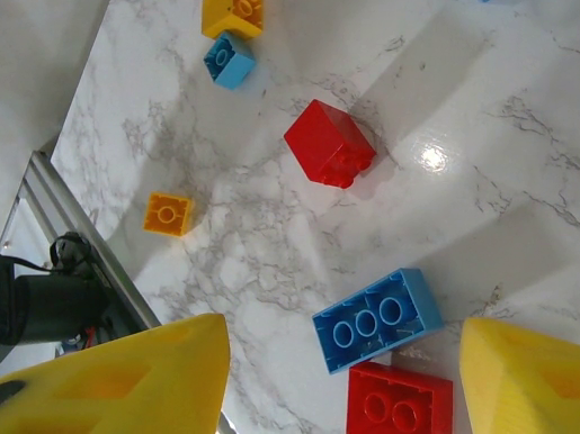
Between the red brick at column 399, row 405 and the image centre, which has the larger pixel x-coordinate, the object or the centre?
the object
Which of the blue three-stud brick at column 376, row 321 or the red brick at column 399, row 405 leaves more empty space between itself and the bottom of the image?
the blue three-stud brick
